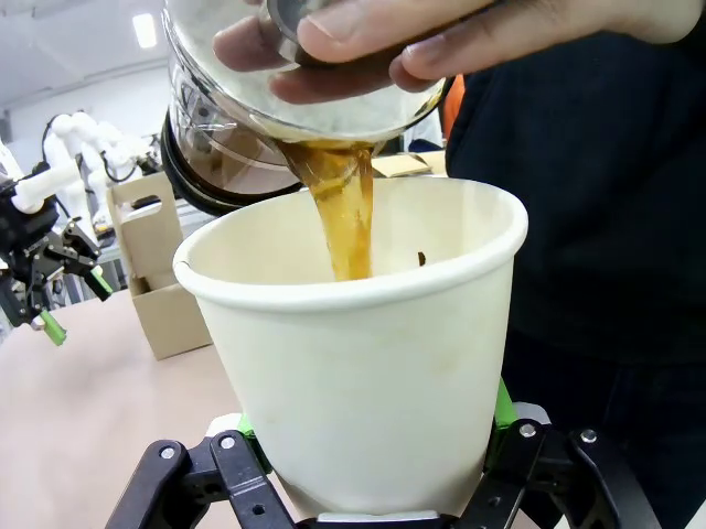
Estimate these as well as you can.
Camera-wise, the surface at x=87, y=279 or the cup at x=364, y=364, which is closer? In the depth comparison of the surface at x=87, y=279 and the cup at x=364, y=364, the closer one is the cup at x=364, y=364.
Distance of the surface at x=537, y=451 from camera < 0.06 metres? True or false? false
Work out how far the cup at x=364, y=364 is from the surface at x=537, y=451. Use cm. Taking depth into account, the cup at x=364, y=364 and the surface at x=537, y=451 are 5.6 centimetres apart.
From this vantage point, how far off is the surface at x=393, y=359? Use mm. The distance between the lens and the surface at x=393, y=359 is 67 millimetres.
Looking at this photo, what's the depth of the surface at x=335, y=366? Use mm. From the viewpoint of this photo, the surface at x=335, y=366 is 67 millimetres away.
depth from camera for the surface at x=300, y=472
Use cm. From the viewpoint of this photo, the surface at x=300, y=472 is 8.7 centimetres away.
